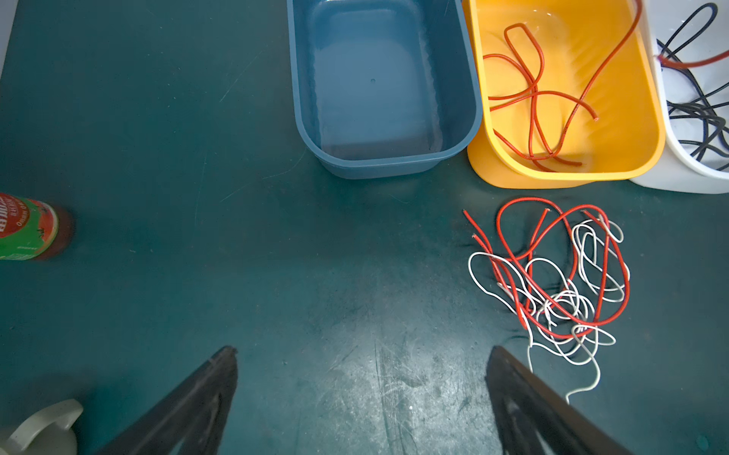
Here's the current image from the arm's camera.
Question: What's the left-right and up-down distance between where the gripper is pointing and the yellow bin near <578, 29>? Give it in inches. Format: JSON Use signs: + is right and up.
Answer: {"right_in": 10.0, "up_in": 5.6}

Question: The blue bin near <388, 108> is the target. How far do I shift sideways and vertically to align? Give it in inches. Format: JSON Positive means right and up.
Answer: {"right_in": 1.2, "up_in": 2.5}

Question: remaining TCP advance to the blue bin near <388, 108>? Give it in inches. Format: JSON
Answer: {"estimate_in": 9.8}

